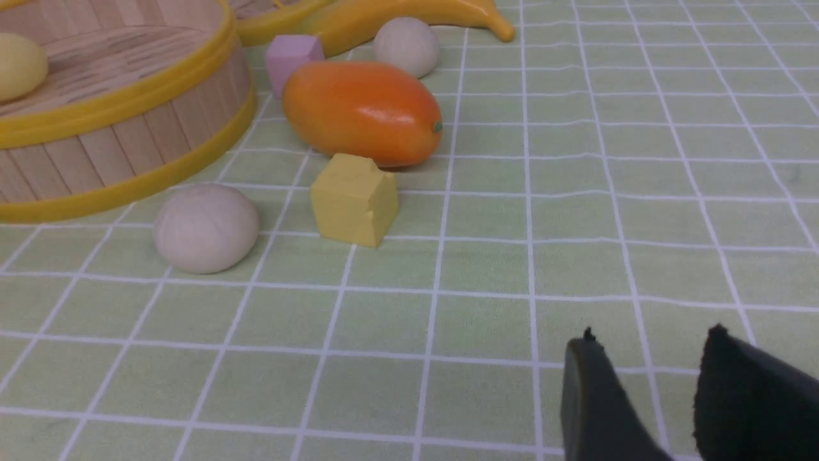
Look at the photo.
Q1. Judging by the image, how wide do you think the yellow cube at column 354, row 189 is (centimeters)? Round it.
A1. It measures about 5 cm.

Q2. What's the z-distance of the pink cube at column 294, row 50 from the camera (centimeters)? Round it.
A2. Depth: 42 cm.

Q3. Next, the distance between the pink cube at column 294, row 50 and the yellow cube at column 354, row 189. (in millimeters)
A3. About 174 mm apart.

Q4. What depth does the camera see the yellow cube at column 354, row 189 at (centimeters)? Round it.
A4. That's 30 cm.

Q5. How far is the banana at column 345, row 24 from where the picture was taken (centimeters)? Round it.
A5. That's 49 cm.

